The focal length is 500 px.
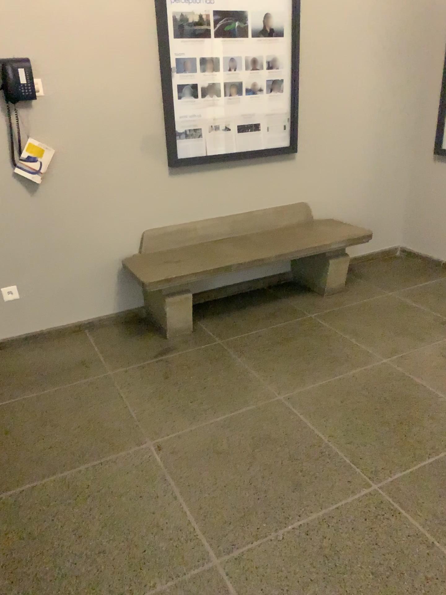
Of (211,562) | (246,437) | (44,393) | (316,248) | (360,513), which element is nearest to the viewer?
(211,562)

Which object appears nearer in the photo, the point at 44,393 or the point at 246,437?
the point at 246,437

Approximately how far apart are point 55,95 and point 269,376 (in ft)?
6.43

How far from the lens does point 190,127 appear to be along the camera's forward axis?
3.19 m

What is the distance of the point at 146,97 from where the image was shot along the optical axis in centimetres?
300

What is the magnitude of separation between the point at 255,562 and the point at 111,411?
1079 mm

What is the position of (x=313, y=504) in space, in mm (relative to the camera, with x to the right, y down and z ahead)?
(340, 791, 1836)

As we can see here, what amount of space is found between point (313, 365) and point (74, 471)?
4.47 ft

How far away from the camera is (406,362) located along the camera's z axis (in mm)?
2711

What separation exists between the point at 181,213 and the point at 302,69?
1291 mm

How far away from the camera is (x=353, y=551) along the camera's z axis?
5.43 feet

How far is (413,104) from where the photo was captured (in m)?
3.89

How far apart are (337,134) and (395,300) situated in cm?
130

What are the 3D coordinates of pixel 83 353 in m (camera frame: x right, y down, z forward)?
(-0.84, 0.38, 2.99)

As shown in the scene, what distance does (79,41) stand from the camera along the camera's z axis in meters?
2.74

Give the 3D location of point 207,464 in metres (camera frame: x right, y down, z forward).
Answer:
(-0.06, 0.72, 2.06)

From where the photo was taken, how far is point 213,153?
3.32 meters

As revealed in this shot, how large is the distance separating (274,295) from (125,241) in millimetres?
1151

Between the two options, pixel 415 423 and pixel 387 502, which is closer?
pixel 387 502

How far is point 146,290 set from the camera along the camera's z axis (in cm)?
302

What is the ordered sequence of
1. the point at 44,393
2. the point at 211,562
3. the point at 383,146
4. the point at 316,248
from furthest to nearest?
the point at 383,146 → the point at 316,248 → the point at 44,393 → the point at 211,562

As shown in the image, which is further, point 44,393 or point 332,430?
point 44,393

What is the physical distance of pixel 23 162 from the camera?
2.77 m
